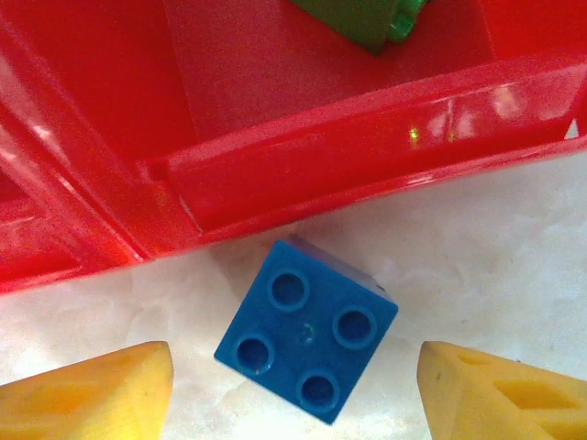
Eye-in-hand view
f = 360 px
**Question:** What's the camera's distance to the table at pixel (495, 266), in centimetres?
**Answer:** 11.5 cm

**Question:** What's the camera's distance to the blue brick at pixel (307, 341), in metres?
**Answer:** 0.079 m

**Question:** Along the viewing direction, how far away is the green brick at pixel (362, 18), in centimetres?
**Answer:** 10.2 cm

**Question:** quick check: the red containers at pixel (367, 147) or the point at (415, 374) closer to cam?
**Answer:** the red containers at pixel (367, 147)

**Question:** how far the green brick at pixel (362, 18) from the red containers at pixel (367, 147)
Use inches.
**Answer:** 1.9 in

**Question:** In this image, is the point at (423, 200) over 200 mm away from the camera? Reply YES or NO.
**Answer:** NO

